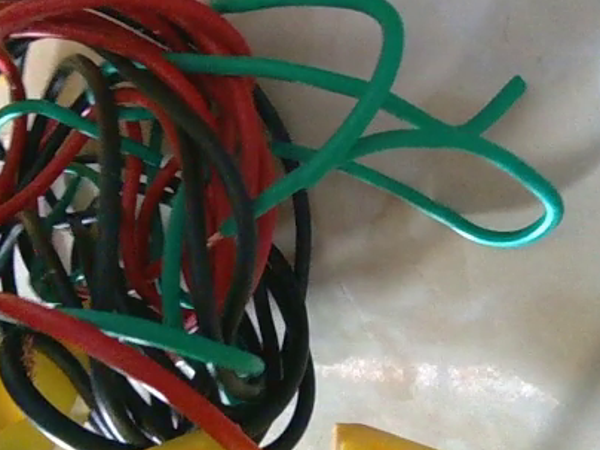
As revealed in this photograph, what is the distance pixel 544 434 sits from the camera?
10.9 centimetres

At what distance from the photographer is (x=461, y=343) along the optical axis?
0.371 feet

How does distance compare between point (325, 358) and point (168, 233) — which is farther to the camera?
point (325, 358)

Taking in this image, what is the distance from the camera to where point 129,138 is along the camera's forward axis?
0.112m

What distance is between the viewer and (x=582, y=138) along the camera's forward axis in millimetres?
96

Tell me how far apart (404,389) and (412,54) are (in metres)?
0.067

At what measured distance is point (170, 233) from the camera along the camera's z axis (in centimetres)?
9.0

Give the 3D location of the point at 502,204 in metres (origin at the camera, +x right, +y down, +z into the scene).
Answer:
(0.036, -0.004, 0.104)

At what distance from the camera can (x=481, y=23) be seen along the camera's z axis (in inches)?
3.91

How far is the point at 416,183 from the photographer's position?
11.1cm

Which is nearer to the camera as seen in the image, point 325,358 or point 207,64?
point 207,64

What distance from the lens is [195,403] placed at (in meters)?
0.077

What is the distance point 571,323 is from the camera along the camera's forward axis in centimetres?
10.2

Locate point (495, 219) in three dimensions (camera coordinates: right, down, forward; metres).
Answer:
(0.035, -0.001, 0.105)

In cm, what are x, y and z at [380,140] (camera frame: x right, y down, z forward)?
(1.4, -1.5, 10.2)

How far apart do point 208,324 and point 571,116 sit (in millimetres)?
67

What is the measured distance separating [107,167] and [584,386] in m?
0.089

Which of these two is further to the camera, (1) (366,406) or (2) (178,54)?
(1) (366,406)

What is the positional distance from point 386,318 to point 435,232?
0.070 feet

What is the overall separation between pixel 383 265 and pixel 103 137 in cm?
5.9

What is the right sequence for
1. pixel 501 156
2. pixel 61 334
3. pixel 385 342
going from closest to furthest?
pixel 61 334 < pixel 501 156 < pixel 385 342

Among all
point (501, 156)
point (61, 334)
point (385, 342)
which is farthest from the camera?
point (385, 342)

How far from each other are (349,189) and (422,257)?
0.77 inches
